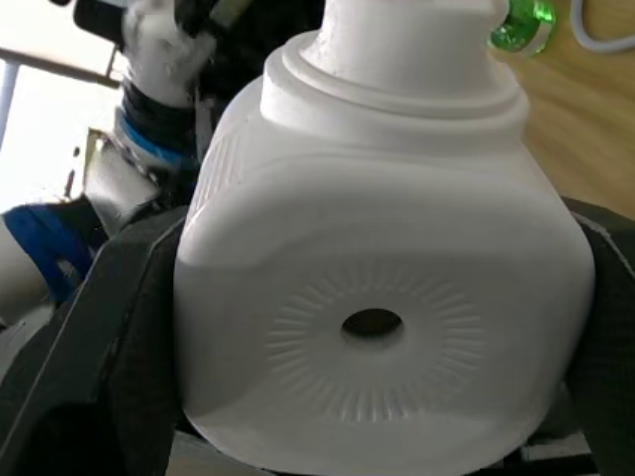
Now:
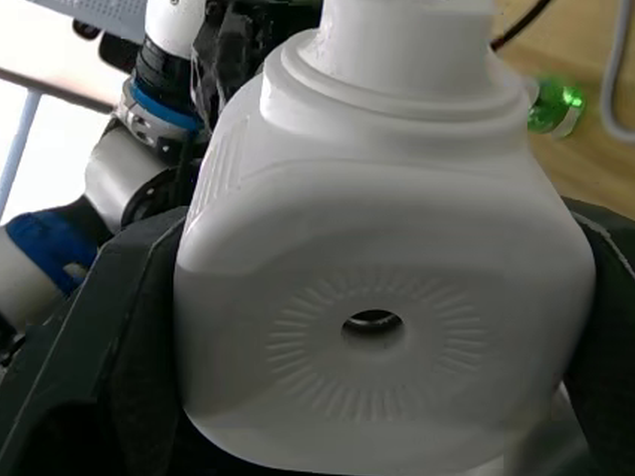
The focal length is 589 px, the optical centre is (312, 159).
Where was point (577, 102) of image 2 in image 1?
[548, 17]
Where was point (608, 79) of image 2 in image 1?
out of view
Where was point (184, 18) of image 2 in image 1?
out of view
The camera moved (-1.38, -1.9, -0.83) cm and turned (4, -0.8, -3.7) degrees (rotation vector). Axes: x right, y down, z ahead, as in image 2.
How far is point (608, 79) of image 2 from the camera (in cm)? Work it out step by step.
In image 1: out of view, so can't triangulate
Estimated depth ≈ 39.6 cm
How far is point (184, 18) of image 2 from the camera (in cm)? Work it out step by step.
In image 1: out of view, so can't triangulate
Estimated depth ≈ 30.3 cm
